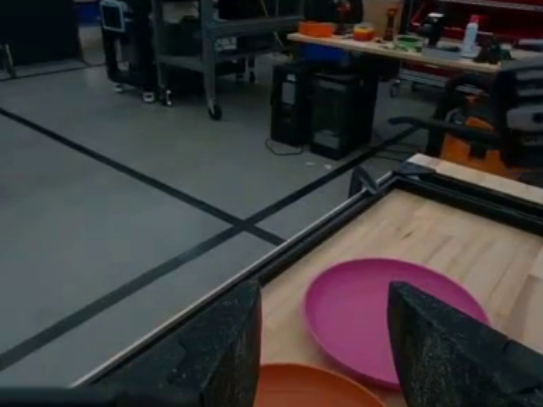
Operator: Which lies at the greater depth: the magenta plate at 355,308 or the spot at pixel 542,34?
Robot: The spot at pixel 542,34.
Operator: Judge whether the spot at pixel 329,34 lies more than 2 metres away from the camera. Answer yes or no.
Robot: Yes.
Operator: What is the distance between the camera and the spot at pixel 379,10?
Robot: 3.23 metres.
